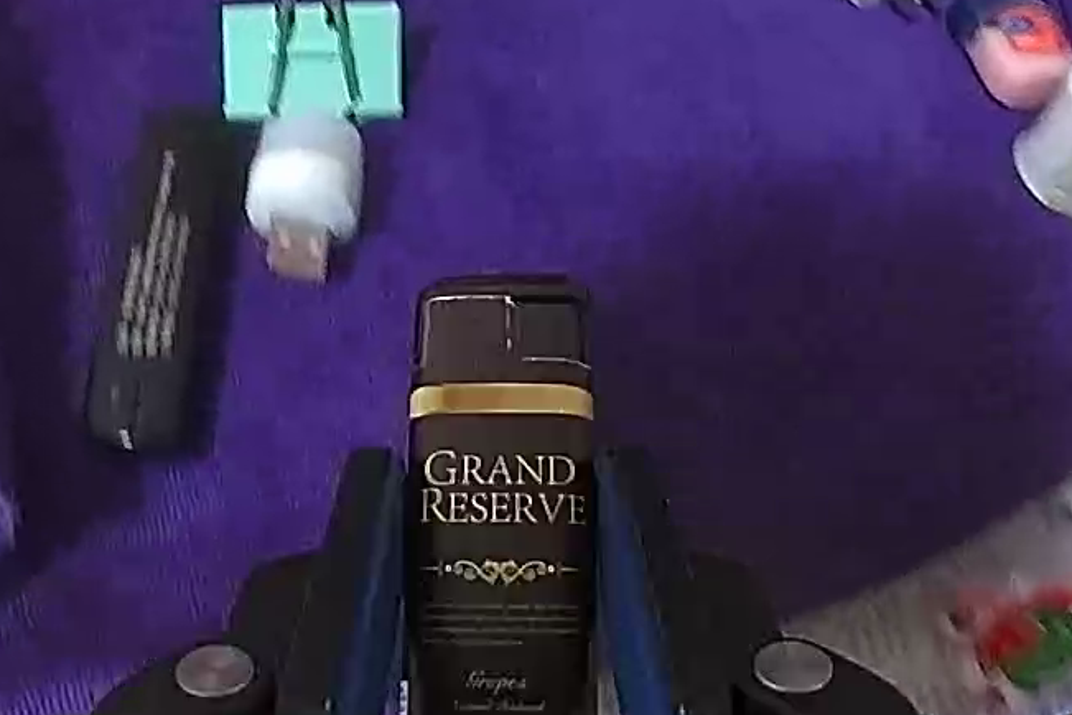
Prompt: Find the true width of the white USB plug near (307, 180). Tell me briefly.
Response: 2.4 cm, roughly.

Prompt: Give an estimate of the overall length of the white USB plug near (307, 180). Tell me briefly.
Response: Looks like 3.5 cm.

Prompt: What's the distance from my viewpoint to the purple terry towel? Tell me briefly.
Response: Roughly 21.7 cm.

